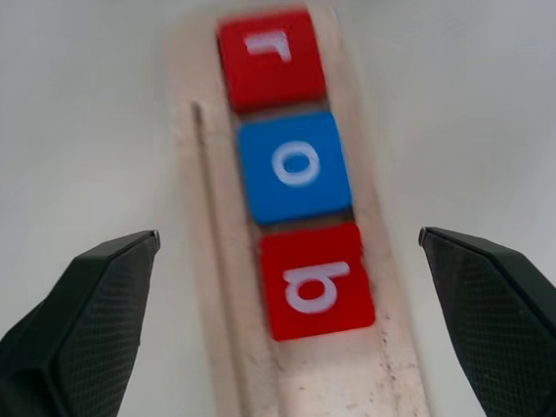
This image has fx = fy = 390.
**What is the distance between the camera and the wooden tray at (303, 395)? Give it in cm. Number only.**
10.9

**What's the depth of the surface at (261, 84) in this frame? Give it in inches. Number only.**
4.7

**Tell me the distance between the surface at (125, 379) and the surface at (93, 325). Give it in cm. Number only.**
2.3

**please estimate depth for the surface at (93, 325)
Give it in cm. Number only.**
6.4

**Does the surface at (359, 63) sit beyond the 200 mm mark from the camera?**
no

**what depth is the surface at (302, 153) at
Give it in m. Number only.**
0.112

